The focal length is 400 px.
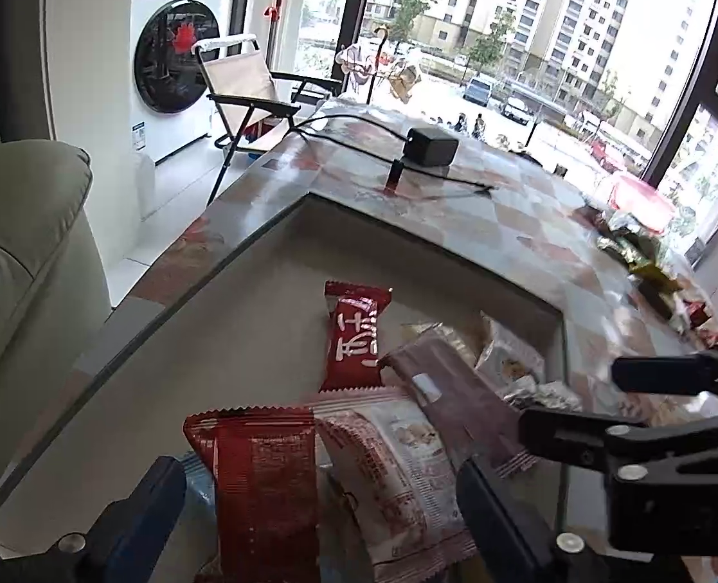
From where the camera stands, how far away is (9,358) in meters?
0.37

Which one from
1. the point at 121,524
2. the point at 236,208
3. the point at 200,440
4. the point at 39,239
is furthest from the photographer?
the point at 39,239

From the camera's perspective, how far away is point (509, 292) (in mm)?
267

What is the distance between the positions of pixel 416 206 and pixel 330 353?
0.23 metres

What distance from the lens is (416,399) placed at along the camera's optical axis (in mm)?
165

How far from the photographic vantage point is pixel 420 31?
8.091 feet

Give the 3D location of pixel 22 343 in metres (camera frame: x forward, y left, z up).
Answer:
(0.395, 0.461, -0.050)

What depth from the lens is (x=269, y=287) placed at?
0.806 ft

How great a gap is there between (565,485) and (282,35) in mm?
1974

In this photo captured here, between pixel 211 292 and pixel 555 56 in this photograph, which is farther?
pixel 555 56

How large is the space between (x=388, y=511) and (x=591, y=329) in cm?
29.2

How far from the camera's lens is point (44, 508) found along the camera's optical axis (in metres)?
0.11

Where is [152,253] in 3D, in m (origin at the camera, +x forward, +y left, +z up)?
(1.076, 0.615, 0.134)

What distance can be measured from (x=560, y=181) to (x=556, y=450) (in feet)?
2.20

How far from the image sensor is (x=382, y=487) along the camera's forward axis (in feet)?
0.38

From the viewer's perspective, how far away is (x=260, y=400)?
7.26 inches

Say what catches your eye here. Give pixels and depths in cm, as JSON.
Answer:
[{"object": "table", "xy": [510, 215], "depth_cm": 44.3}, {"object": "sofa", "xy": [28, 227], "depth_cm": 38.0}, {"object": "shallow tray", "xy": [244, 336], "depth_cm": 21.1}, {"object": "power adapter", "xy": [431, 147], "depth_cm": 46.9}]

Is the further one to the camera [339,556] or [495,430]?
[495,430]
